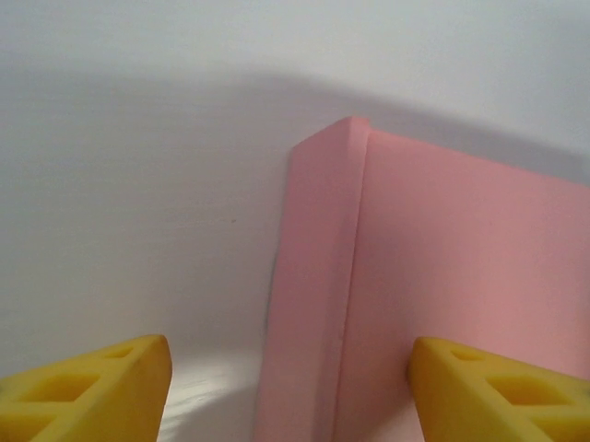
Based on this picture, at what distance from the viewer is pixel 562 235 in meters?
0.113

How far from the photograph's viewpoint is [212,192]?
11.2 cm

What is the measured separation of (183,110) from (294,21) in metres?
0.050

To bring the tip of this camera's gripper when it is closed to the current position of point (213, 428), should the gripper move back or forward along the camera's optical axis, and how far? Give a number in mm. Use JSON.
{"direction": "forward", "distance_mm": 21}

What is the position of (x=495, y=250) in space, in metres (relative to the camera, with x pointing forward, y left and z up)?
(0.103, -0.058, -0.008)

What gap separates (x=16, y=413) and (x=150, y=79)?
0.283 ft

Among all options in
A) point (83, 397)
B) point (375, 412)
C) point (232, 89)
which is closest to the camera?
point (83, 397)

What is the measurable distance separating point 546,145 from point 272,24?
0.143 meters

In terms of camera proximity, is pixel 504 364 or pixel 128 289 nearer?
pixel 504 364

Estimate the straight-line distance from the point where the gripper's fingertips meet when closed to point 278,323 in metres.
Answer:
0.018

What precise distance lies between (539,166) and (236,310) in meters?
0.157

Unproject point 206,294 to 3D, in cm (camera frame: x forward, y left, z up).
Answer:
(11.2, 2.7, -2.3)

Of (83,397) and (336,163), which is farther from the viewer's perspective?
(336,163)

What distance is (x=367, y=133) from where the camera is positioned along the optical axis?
0.089 meters

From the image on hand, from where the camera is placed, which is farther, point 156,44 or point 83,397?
point 156,44

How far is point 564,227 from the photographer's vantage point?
11.4 centimetres

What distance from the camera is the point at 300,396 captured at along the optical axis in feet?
0.296

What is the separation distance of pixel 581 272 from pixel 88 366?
0.471 feet

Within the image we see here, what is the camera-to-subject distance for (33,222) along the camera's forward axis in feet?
0.310

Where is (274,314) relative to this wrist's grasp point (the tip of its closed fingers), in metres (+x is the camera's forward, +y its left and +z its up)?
(0.022, 0.008, 0.005)

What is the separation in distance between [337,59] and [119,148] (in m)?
0.079

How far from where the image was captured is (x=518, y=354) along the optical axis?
10.5 cm

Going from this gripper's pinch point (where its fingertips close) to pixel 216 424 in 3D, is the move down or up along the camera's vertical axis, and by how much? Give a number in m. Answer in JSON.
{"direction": "down", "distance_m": 0.030}

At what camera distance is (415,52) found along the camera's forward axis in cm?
14.1

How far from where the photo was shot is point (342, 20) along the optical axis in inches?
5.06

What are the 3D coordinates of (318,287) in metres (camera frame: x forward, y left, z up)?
(0.091, -0.007, -0.017)

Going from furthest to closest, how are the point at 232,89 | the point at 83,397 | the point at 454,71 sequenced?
the point at 454,71 > the point at 232,89 > the point at 83,397
